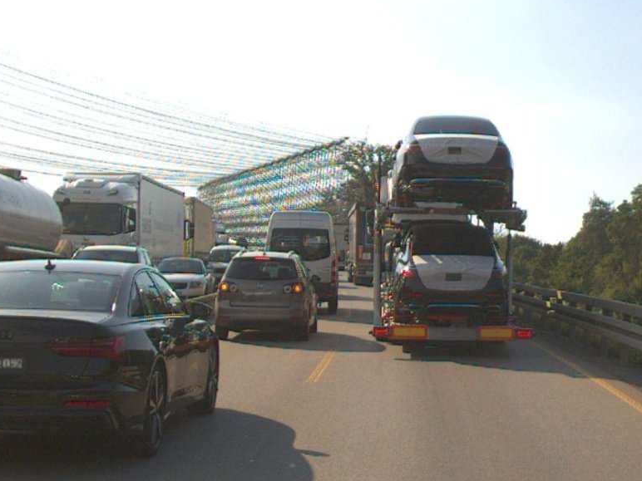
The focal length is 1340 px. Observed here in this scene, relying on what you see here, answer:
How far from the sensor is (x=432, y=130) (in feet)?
69.0

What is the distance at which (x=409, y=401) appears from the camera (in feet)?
47.5

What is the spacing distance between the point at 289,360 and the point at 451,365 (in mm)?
2401

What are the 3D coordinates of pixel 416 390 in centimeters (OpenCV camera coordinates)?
(111, 168, 1567)

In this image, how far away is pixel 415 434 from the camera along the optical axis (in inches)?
473

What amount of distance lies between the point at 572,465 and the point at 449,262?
1051cm

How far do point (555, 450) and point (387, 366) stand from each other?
8501mm

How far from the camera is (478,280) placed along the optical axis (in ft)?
67.6

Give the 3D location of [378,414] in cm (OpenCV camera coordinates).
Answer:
(57, 165, 1336)

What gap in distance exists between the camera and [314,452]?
35.0 feet

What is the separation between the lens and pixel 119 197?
44142mm

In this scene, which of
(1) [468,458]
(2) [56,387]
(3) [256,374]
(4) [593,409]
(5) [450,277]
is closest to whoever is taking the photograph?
(2) [56,387]

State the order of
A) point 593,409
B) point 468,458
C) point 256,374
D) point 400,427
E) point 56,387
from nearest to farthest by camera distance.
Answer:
point 56,387
point 468,458
point 400,427
point 593,409
point 256,374

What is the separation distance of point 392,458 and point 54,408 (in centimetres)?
275

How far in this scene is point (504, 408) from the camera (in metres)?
13.8

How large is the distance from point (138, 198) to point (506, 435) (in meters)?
35.8

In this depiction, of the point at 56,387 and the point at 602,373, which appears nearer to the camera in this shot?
the point at 56,387

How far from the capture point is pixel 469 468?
985 cm

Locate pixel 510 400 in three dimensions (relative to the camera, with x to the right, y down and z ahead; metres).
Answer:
(2.09, 1.68, 14.69)

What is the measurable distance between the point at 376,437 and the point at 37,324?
137 inches

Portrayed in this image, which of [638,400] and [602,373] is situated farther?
[602,373]

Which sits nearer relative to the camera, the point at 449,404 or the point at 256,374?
the point at 449,404

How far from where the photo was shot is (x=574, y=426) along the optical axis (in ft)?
40.6
